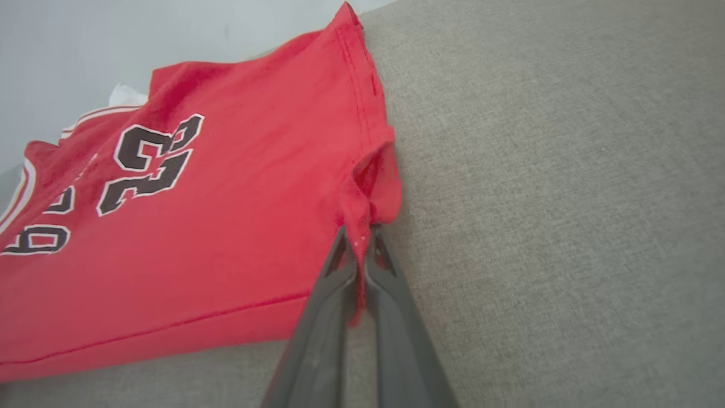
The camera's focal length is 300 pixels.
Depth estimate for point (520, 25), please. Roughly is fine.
24 centimeters
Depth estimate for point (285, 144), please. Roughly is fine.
22 centimeters
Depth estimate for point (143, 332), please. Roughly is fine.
16 centimeters
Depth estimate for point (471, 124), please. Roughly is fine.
18 centimeters
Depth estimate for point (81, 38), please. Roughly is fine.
49 centimeters
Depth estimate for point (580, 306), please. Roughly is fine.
11 centimeters
